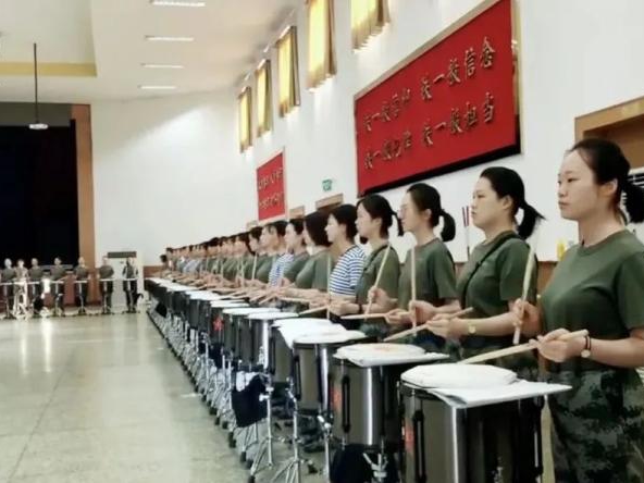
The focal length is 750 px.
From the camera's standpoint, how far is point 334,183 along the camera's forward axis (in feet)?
29.1

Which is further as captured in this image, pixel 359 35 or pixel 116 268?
pixel 116 268

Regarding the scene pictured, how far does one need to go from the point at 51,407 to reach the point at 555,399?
15.6ft

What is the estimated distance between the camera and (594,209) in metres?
1.79

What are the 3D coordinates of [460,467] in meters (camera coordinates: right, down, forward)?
(0.33, 0.54, 1.78)

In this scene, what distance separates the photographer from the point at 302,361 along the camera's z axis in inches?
121

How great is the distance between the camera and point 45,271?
53.1ft

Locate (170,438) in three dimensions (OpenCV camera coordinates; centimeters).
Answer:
(-92, 120, 457)

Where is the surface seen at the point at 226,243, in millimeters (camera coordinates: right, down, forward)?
(-1137, 19, 9002)

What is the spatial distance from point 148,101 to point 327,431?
47.8 ft

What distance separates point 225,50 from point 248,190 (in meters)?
3.36

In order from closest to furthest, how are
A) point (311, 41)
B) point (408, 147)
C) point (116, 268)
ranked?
point (408, 147) < point (311, 41) < point (116, 268)

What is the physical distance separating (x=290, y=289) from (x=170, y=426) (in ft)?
4.03

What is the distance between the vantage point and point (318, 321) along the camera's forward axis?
349 centimetres

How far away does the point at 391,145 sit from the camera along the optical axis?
6.94m

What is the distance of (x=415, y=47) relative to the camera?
20.8 feet

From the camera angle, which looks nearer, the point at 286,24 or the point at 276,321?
the point at 276,321

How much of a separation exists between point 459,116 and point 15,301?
1275cm

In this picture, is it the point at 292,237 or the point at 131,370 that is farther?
the point at 131,370

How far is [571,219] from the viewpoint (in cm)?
186

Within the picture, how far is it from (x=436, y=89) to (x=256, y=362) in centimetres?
299

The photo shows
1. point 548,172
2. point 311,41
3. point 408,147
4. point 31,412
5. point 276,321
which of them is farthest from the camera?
point 311,41

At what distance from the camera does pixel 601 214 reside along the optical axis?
1.79 m
